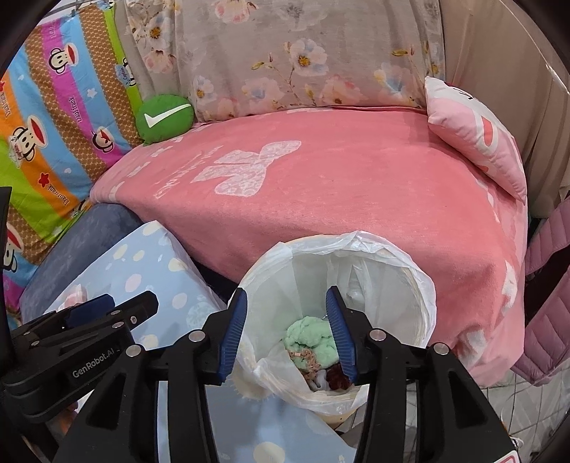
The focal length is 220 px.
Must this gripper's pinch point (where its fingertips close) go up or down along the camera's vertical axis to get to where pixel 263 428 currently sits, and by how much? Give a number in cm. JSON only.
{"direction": "down", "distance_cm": 16.9}

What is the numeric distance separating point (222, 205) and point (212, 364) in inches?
14.90

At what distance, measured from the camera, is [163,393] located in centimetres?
20.5

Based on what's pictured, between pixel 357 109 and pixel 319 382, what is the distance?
2.975 ft

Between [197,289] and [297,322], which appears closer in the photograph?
[197,289]

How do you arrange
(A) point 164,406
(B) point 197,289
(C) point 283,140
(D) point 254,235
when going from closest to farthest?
(A) point 164,406 → (B) point 197,289 → (D) point 254,235 → (C) point 283,140

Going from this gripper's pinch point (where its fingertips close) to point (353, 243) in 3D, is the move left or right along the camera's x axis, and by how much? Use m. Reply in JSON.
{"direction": "right", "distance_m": 0.096}

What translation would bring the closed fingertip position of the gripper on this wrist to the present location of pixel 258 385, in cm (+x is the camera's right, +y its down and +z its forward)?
(-3.3, 13.1, 8.3)

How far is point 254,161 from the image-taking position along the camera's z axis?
527 mm

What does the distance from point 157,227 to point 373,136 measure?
0.615 meters

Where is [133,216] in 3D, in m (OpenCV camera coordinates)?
(-0.596, -0.089, 0.710)

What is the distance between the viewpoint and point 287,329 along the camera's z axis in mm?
424

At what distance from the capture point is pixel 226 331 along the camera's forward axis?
86 millimetres

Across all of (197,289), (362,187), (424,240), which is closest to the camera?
(424,240)

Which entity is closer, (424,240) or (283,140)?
(424,240)

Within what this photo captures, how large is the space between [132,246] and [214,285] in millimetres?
251

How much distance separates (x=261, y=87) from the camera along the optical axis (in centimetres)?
81.7

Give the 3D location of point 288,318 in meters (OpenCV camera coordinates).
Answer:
(0.004, 0.155, 0.418)

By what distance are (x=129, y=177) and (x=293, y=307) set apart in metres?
0.803

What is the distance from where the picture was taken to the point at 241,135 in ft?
2.365

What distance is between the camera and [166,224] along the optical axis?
0.538 metres

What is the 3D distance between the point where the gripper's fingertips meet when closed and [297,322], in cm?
33.3

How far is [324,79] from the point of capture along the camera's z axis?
699 millimetres

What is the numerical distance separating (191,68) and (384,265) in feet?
3.950

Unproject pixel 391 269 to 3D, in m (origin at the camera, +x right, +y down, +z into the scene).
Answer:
(0.151, 0.044, 0.292)

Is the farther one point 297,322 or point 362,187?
point 297,322

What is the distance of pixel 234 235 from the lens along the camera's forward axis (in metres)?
0.436
